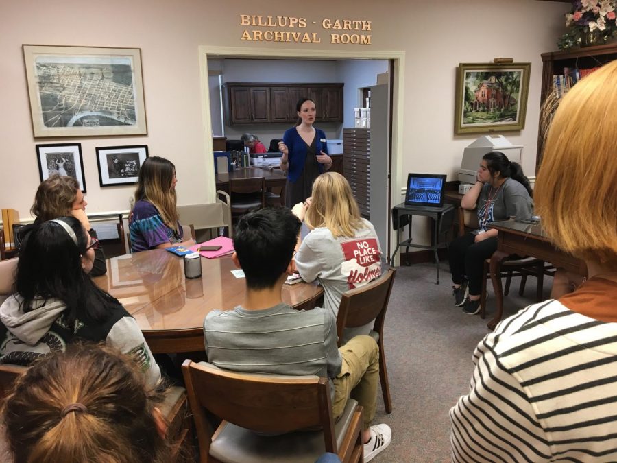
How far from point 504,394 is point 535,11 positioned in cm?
506

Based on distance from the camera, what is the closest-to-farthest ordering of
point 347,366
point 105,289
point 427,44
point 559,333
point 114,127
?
point 559,333 → point 347,366 → point 105,289 → point 114,127 → point 427,44

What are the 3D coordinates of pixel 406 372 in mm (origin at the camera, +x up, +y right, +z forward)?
(-843, 583, 2719)

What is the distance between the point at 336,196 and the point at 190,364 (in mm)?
1201

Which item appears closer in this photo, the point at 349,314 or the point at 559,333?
the point at 559,333

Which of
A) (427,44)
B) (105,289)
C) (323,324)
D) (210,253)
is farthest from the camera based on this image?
(427,44)

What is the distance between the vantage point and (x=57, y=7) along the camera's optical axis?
3254 millimetres

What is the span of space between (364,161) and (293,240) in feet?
15.1

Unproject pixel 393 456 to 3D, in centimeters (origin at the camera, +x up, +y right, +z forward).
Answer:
(-101, 38, 205)

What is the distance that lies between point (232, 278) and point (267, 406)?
1.10 metres

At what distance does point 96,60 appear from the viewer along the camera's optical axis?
3402 millimetres

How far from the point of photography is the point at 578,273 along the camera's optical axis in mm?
2592

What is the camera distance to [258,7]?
12.2 ft

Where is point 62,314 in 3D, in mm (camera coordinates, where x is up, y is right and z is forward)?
(-257, -762, 1409)

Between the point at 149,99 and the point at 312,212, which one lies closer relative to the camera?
the point at 312,212

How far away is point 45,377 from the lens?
0.73m

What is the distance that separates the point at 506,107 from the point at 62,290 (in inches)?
178

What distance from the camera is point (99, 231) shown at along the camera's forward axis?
355 centimetres

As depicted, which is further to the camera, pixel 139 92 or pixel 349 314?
pixel 139 92

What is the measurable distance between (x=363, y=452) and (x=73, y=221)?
1431 mm

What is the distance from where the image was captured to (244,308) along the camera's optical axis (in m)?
1.44

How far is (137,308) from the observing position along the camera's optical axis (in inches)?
75.9

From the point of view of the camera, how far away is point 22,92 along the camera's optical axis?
330cm
